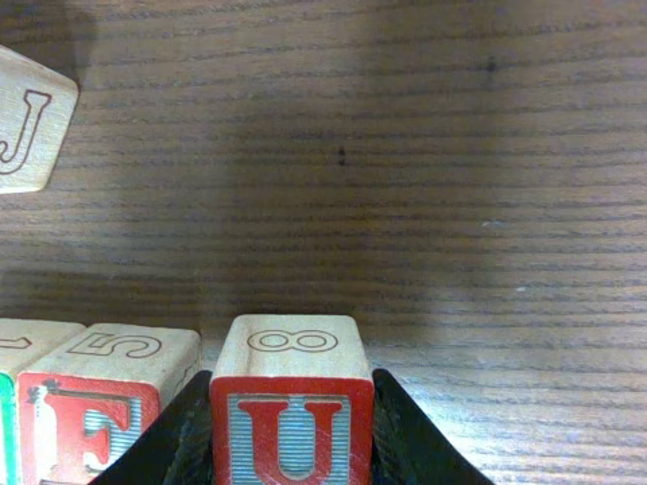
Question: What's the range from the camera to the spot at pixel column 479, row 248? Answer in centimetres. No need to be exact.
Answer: Roughly 11 cm.

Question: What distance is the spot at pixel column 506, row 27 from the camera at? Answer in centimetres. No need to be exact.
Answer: Around 10 cm.

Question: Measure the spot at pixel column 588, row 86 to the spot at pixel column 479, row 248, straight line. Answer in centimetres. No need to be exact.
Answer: About 4 cm.

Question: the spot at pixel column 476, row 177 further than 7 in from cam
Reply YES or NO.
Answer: NO

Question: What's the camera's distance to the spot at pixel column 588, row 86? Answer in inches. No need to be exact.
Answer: Depth: 4 in.

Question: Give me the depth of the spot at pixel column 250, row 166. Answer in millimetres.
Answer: Approximately 105 mm.

